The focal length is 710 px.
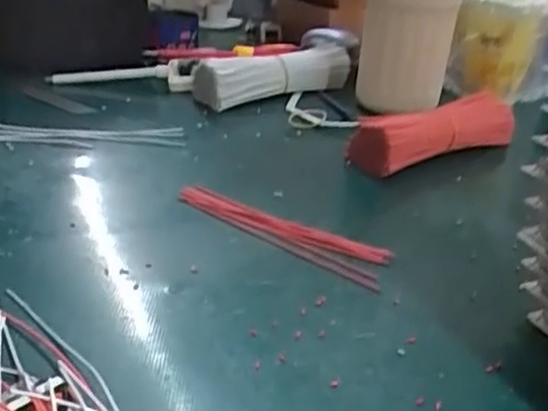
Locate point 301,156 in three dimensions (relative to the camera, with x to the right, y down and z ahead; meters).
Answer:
(0.021, -0.038, 0.555)

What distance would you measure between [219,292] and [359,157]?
167 millimetres

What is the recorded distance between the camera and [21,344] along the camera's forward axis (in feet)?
1.067

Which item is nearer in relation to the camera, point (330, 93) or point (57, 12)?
point (330, 93)

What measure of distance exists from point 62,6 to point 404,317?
533mm

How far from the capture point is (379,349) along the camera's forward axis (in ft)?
1.038

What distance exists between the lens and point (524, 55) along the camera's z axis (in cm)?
52.2

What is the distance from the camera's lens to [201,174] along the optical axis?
54.6 cm

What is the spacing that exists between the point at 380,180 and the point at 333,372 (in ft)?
0.664

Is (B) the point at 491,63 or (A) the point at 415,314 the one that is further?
(B) the point at 491,63

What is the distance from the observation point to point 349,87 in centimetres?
53.4

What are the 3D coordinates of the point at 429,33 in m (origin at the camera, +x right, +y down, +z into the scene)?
(0.101, -0.112, 0.466)

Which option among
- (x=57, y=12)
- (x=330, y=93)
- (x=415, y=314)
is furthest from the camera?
(x=57, y=12)

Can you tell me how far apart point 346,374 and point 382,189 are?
20.4 centimetres

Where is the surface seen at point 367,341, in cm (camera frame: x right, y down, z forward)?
(4.2, 6.1, 32.3)

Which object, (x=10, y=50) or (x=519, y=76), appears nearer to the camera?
(x=519, y=76)

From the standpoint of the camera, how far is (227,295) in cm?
35.0

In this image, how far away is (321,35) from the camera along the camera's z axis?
577 mm

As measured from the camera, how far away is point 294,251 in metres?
0.400

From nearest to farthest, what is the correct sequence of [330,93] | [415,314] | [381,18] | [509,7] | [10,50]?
[415,314] → [381,18] → [509,7] → [330,93] → [10,50]

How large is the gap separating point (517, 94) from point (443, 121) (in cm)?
11.3

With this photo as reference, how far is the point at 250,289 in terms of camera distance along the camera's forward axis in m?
0.358

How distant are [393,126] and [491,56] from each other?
11.8 centimetres
